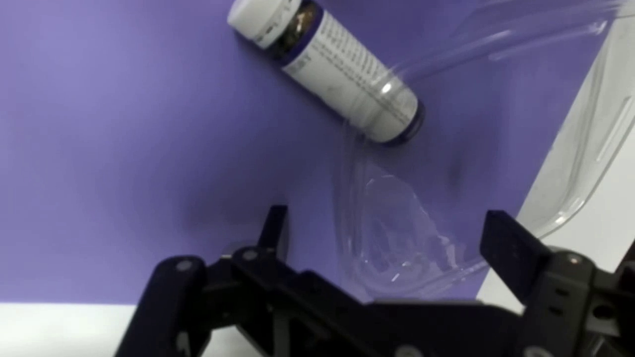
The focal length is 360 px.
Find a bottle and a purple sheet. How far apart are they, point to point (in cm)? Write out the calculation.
Bottle: pixel (316, 51), depth ≈ 11.7 cm
Purple sheet: pixel (164, 135), depth ≈ 12.8 cm
Gap in the image plane ≈ 5.9 cm
Depth gap = 12.8 - 11.7 = 1.1 cm
Straight-line distance = √(gap in the image plane² + depth gap²) = √(5.9² + 1.1²) = 6.0 cm
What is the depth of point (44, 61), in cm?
10.8
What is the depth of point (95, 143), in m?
0.120
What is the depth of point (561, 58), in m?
0.201
